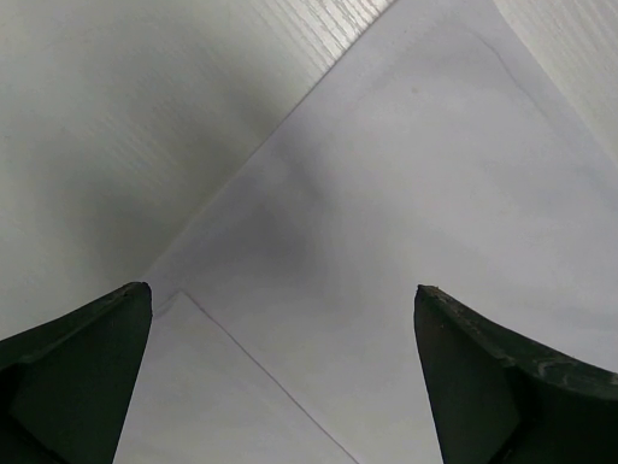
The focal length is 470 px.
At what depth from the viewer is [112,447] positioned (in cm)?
12.1

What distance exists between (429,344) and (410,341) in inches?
4.95

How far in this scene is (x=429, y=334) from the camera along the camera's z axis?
13.1cm

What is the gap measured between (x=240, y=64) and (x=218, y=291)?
10.9 centimetres

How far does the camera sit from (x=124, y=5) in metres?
0.194

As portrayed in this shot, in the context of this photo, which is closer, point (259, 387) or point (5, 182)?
point (5, 182)

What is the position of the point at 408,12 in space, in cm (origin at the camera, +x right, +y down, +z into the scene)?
(4.2, -9.1, 19.8)

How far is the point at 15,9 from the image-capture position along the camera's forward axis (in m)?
0.193

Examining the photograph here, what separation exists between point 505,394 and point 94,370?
3.51 inches

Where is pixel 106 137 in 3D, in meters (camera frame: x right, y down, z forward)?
(-0.092, -0.042, 0.212)

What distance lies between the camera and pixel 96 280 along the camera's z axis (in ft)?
0.771

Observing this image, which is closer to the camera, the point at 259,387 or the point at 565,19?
the point at 565,19

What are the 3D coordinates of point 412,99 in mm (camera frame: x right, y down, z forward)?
(46, -58, 210)

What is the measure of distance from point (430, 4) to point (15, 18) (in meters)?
0.173

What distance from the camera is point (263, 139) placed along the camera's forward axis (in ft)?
0.702

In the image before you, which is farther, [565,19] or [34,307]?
[34,307]

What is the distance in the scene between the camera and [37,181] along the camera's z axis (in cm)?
21.8

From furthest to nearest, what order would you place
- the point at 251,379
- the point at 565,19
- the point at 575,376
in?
the point at 251,379
the point at 565,19
the point at 575,376

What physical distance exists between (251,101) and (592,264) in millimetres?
186

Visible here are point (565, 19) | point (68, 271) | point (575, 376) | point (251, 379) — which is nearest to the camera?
point (575, 376)

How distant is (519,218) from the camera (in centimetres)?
23.1

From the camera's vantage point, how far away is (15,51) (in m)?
0.198

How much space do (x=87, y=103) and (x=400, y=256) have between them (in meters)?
0.161
